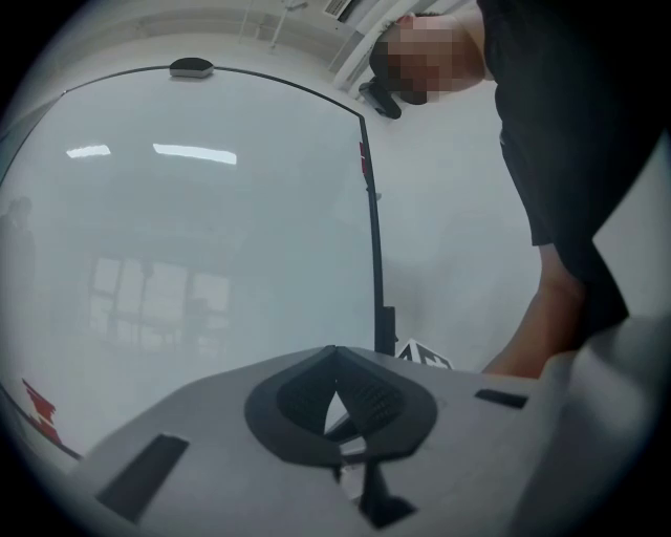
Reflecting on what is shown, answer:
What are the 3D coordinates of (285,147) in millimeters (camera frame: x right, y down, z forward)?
(-93, -225, 243)

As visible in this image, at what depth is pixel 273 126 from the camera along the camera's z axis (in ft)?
0.767

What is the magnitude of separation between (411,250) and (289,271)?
778 mm

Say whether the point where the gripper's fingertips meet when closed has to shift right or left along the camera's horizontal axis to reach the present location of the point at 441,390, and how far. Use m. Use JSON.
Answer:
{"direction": "right", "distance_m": 0.033}

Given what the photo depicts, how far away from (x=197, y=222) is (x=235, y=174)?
92 millimetres

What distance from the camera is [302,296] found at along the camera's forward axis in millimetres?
225

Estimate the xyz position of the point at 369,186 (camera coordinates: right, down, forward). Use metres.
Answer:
(0.073, -0.181, 0.318)

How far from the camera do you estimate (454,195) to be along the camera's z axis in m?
0.651

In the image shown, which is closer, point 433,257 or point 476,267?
point 476,267

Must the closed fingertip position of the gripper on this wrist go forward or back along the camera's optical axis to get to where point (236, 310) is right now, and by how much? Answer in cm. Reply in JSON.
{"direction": "forward", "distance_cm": 6.4}

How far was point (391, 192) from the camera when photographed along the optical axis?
84.5 centimetres

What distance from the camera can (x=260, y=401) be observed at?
45 millimetres

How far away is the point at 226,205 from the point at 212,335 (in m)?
0.171

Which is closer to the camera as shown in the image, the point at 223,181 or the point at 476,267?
the point at 223,181

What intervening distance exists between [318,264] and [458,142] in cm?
107.0

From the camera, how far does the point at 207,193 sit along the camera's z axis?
0.560ft

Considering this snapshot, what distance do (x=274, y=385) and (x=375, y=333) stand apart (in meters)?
0.230

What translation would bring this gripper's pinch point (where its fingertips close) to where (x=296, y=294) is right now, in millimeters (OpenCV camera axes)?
(-64, -17, 109)

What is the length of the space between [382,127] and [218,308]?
1550mm

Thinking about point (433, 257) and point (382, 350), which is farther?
point (433, 257)

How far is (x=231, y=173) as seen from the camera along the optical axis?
0.190 meters

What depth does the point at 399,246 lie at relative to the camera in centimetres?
78.0

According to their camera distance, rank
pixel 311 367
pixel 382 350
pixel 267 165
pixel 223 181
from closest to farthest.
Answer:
pixel 311 367 < pixel 223 181 < pixel 267 165 < pixel 382 350

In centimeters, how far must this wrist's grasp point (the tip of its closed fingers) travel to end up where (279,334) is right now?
12.7

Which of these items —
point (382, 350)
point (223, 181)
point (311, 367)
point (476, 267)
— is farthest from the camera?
point (476, 267)

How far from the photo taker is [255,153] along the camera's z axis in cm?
21.1

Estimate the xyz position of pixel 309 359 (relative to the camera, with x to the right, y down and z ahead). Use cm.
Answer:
(-1.6, 5.4, 8.6)
